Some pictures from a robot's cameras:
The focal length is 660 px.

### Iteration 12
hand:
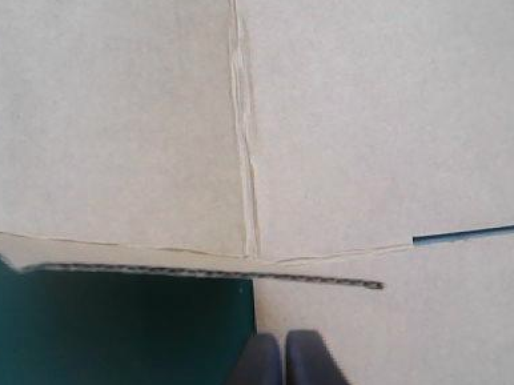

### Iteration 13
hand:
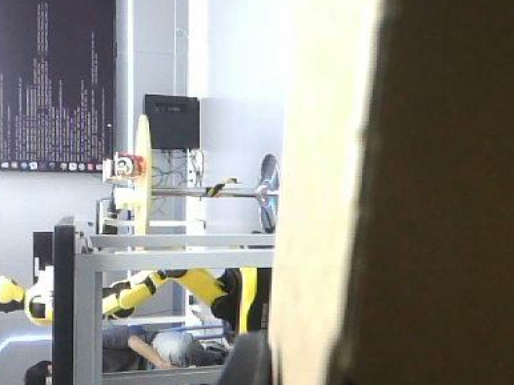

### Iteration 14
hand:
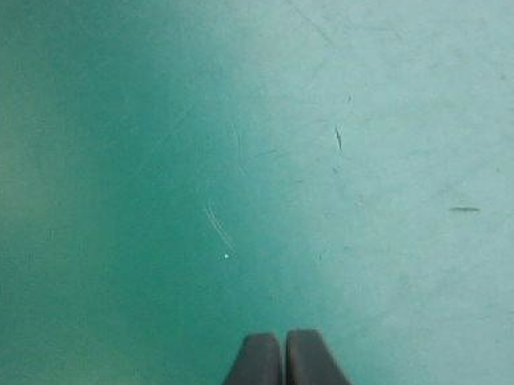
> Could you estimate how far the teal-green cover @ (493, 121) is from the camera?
9.4 in
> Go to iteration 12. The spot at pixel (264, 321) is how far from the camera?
9.4 in
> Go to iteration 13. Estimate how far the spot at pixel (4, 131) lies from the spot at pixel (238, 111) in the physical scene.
72.4 in
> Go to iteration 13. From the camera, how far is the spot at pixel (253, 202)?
143.2 in
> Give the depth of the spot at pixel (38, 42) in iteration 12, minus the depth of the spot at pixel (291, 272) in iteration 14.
2.6 in
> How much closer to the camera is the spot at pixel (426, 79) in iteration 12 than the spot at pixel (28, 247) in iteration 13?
176.9 in
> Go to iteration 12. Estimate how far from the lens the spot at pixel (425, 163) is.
10.0 in
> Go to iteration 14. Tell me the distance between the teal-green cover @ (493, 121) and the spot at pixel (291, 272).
3.6 in
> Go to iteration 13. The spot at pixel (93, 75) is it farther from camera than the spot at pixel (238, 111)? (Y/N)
Y
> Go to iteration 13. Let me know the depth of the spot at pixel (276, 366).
4.1 in
